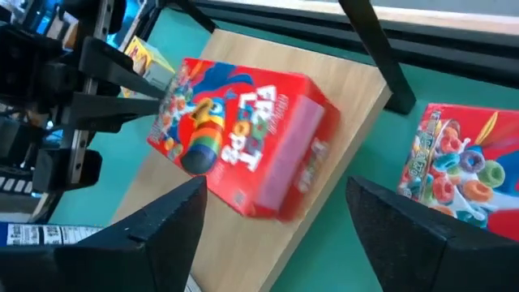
**Question:** In the photo, does the yellow box located at <152, 67> appear to the left of the hand? Format: JSON
**Answer:** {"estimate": true}

**Question:** remaining end effector advance to the yellow box located at <152, 67> in m? Format: JSON
**Answer:** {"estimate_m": 0.293}

